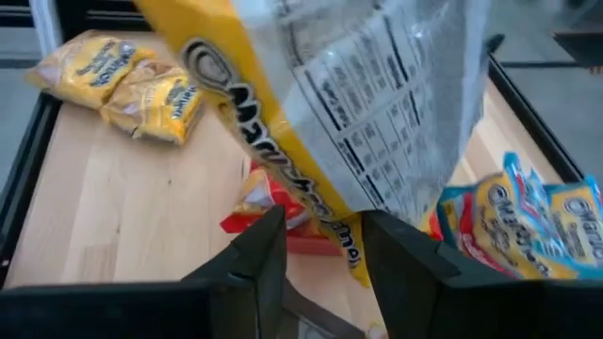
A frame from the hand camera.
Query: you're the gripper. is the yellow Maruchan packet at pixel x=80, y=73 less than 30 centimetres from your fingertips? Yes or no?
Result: no
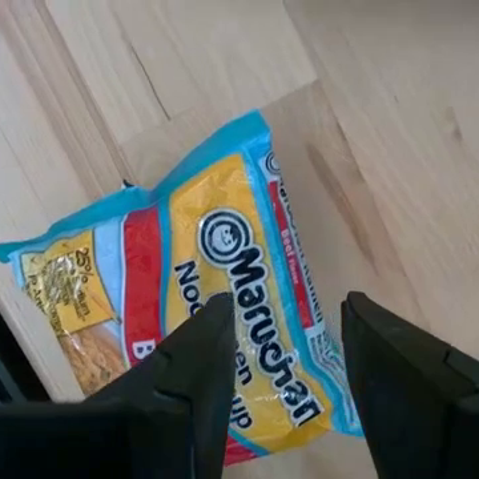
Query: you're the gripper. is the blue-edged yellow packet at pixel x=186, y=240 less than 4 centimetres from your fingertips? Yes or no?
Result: no
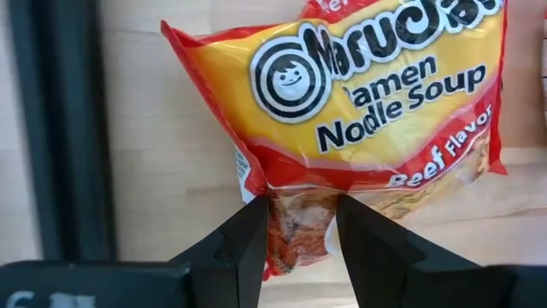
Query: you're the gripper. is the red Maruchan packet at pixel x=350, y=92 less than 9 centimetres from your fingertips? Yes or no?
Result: yes
